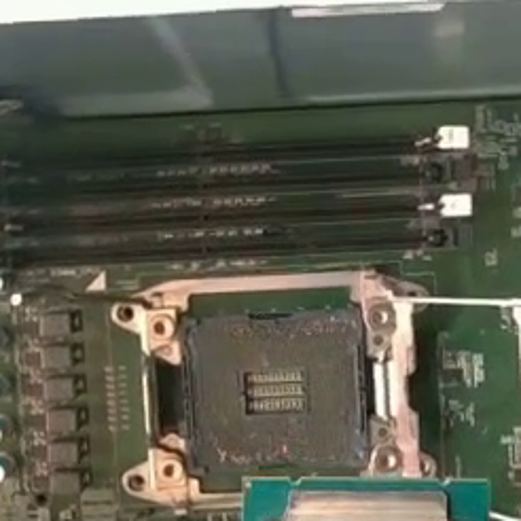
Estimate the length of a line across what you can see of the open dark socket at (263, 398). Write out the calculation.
Real size ≈ 6.0 cm
Edge pixels: (183, 403), (365, 392)
Size in the image = √((365 - 183)² + (403 - 392)²) = 182 px
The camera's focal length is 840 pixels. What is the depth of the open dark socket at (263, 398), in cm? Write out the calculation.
Depth = focal length × real size / size in the image = 840 × 6.0 / 182 = 27.7 cm
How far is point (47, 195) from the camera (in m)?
0.275
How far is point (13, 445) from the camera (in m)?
0.279
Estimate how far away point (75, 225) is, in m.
0.276
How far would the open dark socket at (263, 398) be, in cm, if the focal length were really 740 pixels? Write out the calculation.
Depth = focal length × real size / size in the image = 740 × 6.0 / 182 = 24.4 cm
